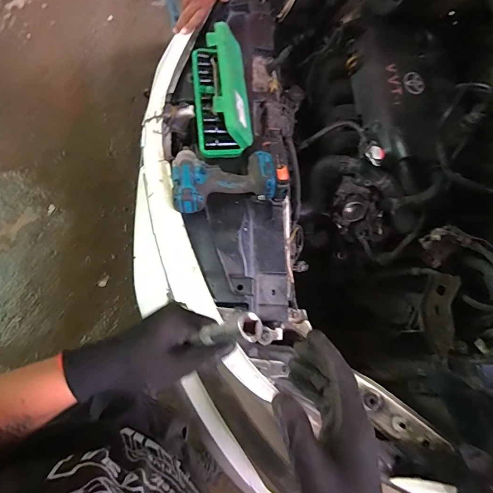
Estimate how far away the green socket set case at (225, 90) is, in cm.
78.2
